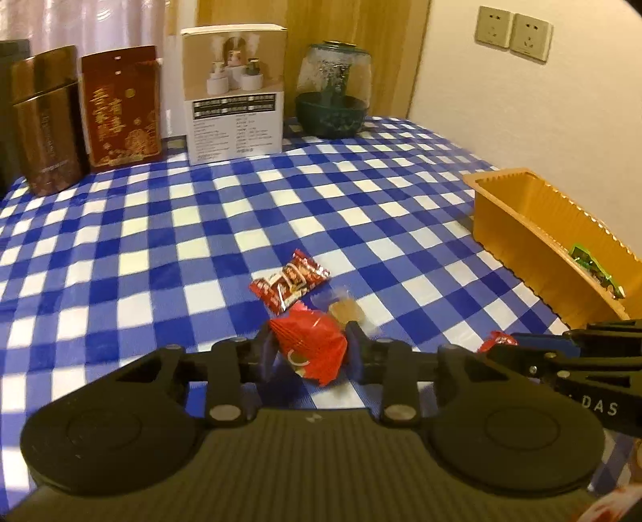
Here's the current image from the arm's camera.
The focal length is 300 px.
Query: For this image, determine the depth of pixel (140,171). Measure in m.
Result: 0.346 metres
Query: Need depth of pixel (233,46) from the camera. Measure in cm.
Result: 29.0 centimetres
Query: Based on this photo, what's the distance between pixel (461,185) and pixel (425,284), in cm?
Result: 25.2 centimetres
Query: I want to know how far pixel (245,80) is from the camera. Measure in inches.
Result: 12.9 inches
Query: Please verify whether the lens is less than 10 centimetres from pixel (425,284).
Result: no
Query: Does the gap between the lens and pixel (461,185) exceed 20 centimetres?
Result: yes
